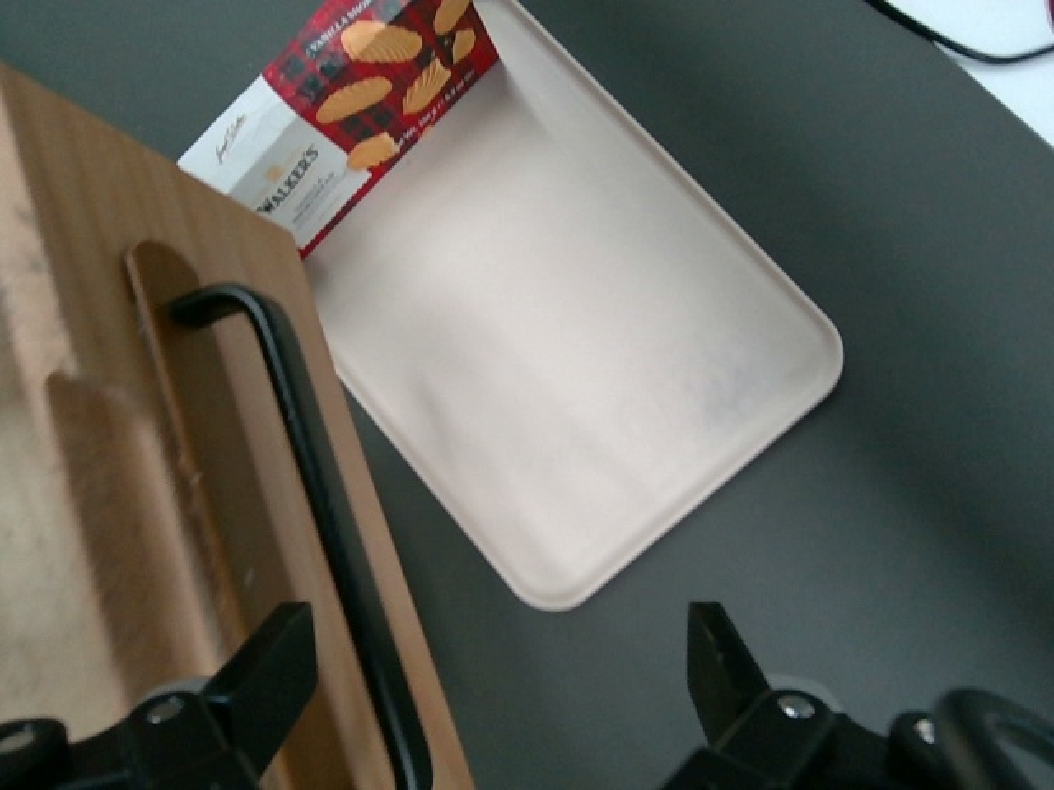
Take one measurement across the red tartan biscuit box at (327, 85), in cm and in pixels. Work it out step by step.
Actual span ≈ 10.3 cm
Edge pixels: (287, 46), (399, 156)
Span in pixels = √((399 - 287)² + (156 - 46)²) = 157 px
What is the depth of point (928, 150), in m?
0.39
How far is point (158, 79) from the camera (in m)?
0.50
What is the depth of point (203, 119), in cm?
49.1
